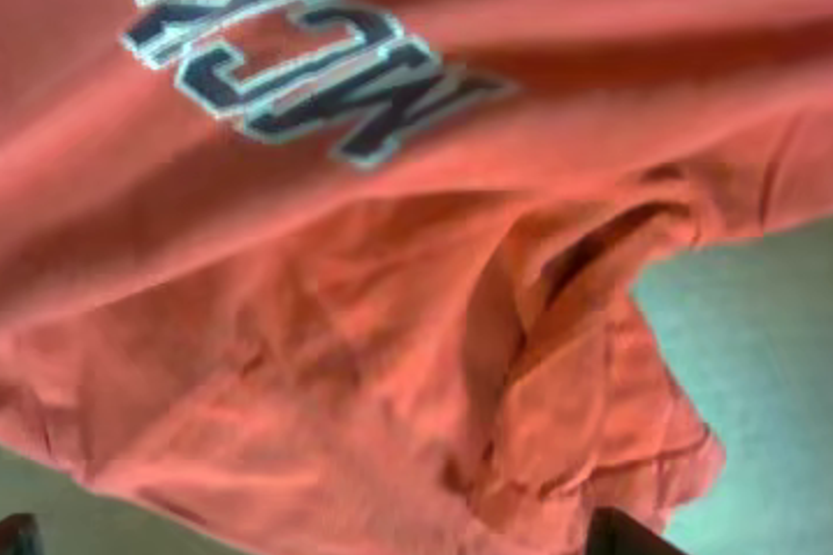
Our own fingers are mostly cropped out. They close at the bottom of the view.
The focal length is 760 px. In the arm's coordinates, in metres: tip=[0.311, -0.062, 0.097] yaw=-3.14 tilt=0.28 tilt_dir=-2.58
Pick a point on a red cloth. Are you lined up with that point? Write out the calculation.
Red cloth: pixel (274, 314)
Spot straight below the gripper: (227, 313)
Error right in the picture ≈ 0.014 m
Error up in the picture ≈ -0.006 m
Picture right, in the arm's axes = (cos(yaw), sin(yaw)) = (cos(-3.14), sin(-3.14)) = (-1.000, -0.002)
Picture up, in the arm's axes = (-sin(yaw), cos(yaw)) = (0.002, -1.000)
Move = error right · picture right + error up · picture up = 0.014 · (-1.000, -0.002) + (-0.006) · (0.002, -1.000) = (-0.014, 0.006) m
Goal = tip + move = (0.311, -0.062) + (-0.014, 0.006) = (0.297, -0.056) m
Distance to move = √((-0.014)² + 0.006²) = 0.015 m
Lined up (within 0.02 m)? 0.015 < 0.02, so yes
